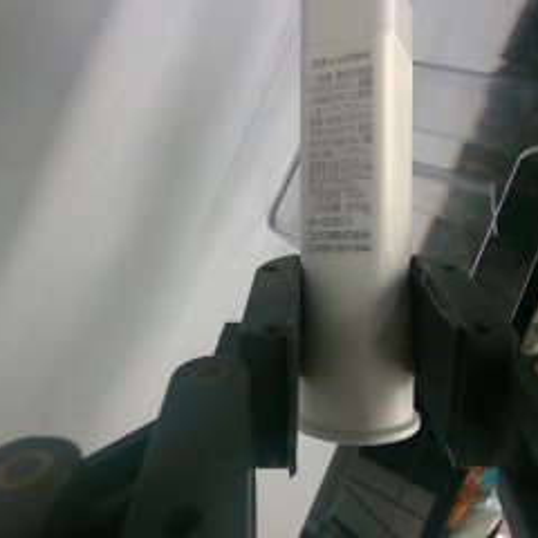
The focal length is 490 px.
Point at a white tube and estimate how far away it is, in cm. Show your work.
Location: (357, 411)
Edge pixels: (301, 221), (409, 221)
Span in the image = 409 - 301 = 108 px
Actual span ≈ 1.8 cm
Distance from the camera = focal length × actual span / span in the image = 490 × 1.8 / 108 = 8.2 cm
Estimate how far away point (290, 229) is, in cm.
21.4
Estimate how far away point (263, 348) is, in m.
0.067
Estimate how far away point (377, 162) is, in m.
0.080
